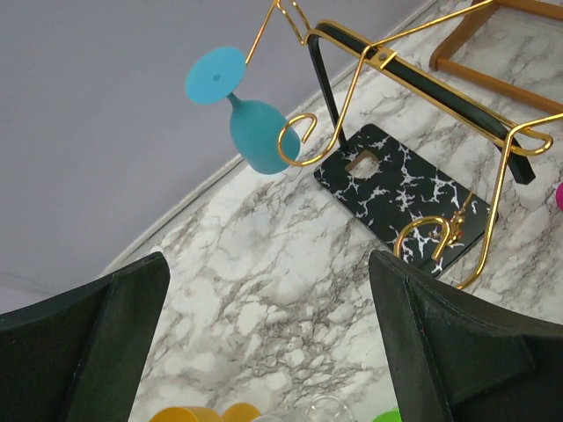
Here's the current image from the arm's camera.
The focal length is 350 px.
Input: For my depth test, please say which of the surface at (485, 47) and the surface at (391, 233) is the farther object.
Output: surface at (485, 47)
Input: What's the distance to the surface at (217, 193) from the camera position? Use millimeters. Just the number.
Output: 682
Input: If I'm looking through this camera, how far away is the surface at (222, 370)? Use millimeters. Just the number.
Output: 530
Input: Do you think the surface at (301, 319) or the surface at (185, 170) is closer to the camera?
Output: surface at (301, 319)
